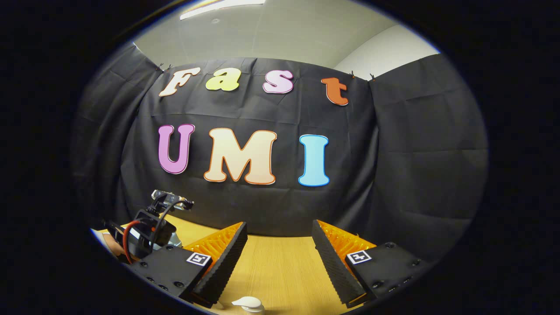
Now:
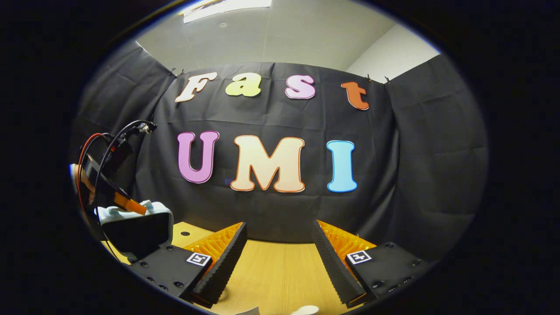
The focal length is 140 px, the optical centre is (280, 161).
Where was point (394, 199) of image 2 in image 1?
[372, 196]
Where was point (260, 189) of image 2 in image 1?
[232, 180]
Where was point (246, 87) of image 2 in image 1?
[226, 81]
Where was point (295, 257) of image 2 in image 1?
[265, 249]
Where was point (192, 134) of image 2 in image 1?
[171, 127]
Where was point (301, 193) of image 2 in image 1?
[272, 185]
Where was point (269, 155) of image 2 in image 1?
[241, 148]
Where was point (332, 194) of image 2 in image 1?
[303, 187]
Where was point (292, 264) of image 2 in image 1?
[261, 256]
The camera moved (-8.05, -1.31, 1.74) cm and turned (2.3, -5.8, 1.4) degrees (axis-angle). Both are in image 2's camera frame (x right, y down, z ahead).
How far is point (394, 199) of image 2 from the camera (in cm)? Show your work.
In image 1: (372, 196)
Lens distortion: too large to triangulate
Estimated depth ~ 70.9 cm
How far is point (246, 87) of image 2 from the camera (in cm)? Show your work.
In image 1: (226, 81)
Lens distortion: too large to triangulate
Estimated depth ~ 82.2 cm
